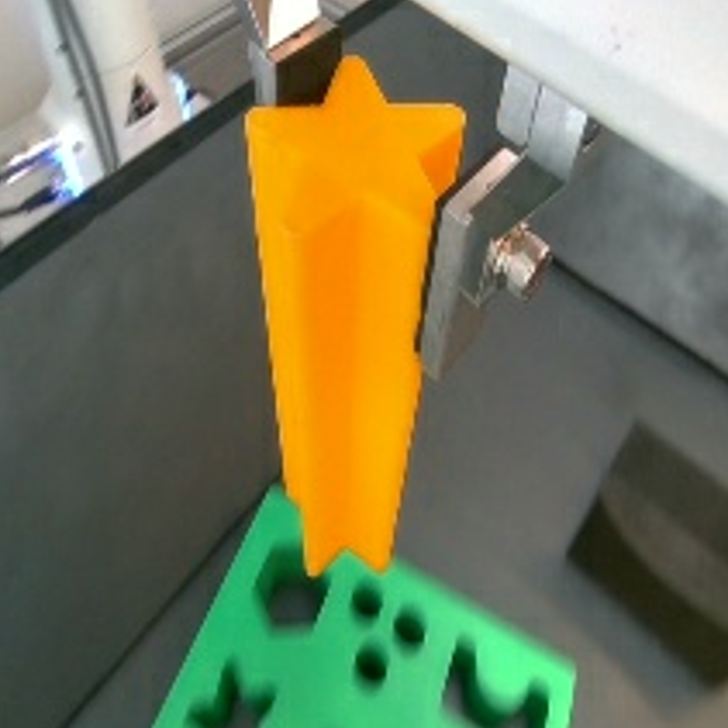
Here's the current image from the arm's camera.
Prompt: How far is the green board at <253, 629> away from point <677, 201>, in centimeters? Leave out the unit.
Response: 49.9

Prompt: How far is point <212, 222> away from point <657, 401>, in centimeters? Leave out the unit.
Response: 42.4

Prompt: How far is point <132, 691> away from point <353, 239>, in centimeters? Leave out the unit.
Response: 36.2

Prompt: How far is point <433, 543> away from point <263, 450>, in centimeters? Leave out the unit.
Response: 15.2

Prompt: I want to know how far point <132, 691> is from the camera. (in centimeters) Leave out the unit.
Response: 38.0

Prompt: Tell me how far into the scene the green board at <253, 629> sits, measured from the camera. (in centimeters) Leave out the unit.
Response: 35.7

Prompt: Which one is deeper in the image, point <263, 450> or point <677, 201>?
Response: point <677, 201>

